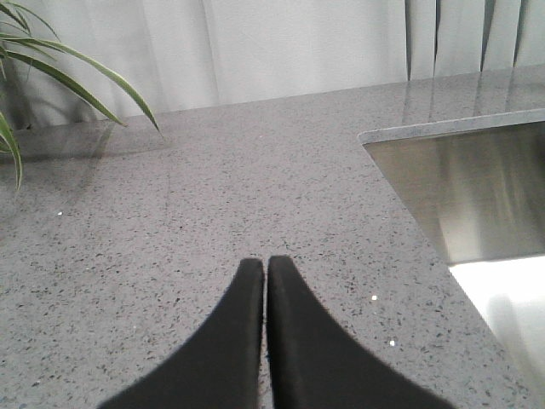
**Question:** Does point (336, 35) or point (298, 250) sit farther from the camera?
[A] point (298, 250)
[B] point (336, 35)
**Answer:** B

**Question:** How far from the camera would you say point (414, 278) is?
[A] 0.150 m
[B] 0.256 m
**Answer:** B

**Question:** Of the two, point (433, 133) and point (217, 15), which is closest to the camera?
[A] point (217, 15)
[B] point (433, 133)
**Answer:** B

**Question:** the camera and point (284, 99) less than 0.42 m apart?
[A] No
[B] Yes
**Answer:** A

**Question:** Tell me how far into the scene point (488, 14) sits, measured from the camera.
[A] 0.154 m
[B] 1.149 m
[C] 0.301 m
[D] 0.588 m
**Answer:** D

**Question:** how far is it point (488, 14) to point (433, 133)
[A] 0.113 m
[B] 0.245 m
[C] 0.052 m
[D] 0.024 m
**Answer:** B

